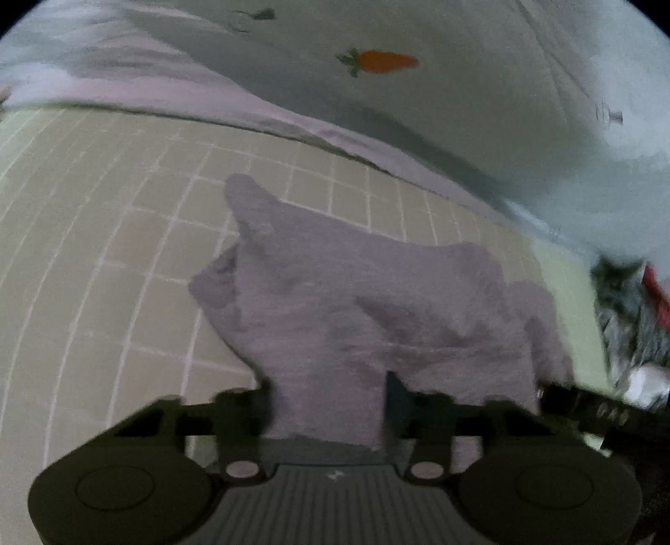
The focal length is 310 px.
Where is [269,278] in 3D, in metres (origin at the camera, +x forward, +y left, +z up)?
(0.192, 0.041, 0.016)

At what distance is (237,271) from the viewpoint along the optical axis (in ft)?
0.617

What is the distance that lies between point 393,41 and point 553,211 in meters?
0.369

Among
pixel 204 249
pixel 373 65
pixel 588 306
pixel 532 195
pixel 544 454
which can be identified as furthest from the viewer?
pixel 588 306

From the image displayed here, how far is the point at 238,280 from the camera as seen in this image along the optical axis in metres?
0.186

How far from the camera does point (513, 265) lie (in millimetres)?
364

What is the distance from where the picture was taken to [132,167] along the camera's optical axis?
195mm

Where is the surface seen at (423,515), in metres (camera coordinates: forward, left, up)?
(0.046, -0.016, -0.039)

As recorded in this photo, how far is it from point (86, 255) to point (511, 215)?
0.521m

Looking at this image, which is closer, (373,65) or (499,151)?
(373,65)

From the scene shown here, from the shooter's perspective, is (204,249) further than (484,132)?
No

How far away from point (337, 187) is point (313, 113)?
10.7 centimetres

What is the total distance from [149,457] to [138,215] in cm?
18.6

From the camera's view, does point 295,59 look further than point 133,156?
Yes

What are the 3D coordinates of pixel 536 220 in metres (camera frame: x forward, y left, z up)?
(0.432, -0.341, 0.141)

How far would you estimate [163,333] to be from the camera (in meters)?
0.161

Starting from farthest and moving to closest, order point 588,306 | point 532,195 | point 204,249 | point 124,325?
1. point 588,306
2. point 532,195
3. point 204,249
4. point 124,325

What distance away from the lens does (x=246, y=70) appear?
0.252 metres

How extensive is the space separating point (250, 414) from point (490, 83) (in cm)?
34.4

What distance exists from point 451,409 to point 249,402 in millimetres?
63

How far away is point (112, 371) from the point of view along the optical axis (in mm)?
138

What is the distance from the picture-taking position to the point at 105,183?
0.179 meters

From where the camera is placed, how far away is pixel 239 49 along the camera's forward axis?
0.229 m
